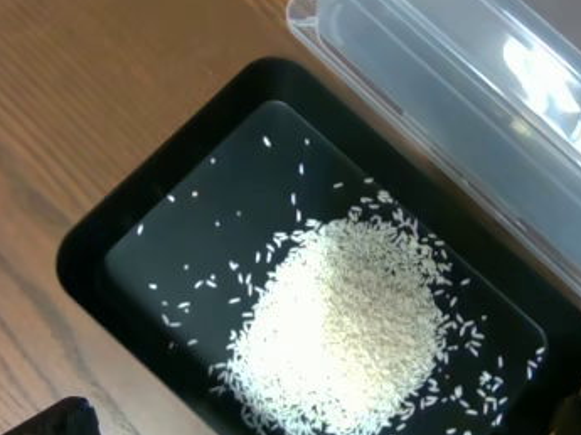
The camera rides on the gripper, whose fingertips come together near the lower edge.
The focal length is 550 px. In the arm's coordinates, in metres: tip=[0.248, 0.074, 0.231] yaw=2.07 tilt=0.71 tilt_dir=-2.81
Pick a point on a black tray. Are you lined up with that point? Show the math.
Black tray: at (209, 230)
Where the gripper would land, going straight down: (263, 383)
Gap right in the image ≈ -0.036 m
Gap up in the image ≈ 0.091 m
Image right, in the arm's axes = (cos(yaw), sin(yaw)) = (cos(2.07), sin(2.07)) = (-0.479, 0.878)
Image up, in the arm's axes = (-sin(yaw), cos(yaw)) = (-0.878, -0.479)
Move = gap right × image right + gap up × image up = -0.036 × (-0.479, 0.878) + 0.091 × (-0.878, -0.479) = (-0.063, -0.075) m
Goal = tip + move = (0.248, 0.074) + (-0.063, -0.075) = (0.185, -0.001) m
Length of the move = √((-0.063)² + (-0.075)²) = 0.098 m
Lined up (within 0.02 m)? 0.098 ≥ 0.02, so no
